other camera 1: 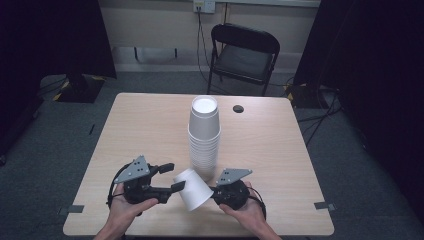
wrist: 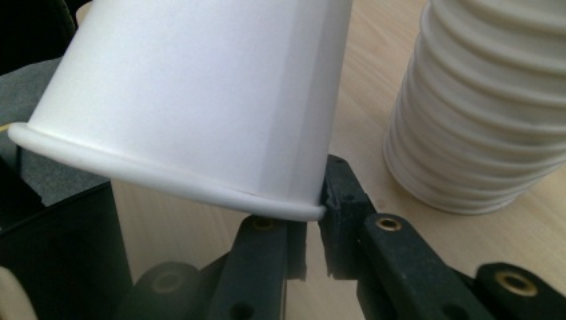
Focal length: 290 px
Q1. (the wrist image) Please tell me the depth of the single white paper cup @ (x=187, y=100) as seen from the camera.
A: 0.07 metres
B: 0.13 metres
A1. A

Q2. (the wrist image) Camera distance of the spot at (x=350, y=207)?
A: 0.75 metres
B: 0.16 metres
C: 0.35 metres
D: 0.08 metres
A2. D

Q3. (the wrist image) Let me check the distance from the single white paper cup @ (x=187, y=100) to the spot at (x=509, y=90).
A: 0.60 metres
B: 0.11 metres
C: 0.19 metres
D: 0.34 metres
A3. B

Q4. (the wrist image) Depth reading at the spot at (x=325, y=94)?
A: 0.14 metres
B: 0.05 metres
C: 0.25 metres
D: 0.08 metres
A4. D

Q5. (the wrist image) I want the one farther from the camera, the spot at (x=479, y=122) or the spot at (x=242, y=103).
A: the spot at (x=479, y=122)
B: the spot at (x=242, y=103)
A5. A

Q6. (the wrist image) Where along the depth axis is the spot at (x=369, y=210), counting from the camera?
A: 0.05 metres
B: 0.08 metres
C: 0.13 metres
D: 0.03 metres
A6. B

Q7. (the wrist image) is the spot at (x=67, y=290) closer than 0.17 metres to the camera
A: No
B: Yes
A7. A

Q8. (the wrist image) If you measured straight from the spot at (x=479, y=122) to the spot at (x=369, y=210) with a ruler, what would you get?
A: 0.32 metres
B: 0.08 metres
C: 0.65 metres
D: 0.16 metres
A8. B

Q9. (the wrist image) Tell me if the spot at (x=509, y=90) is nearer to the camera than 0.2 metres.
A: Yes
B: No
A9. A

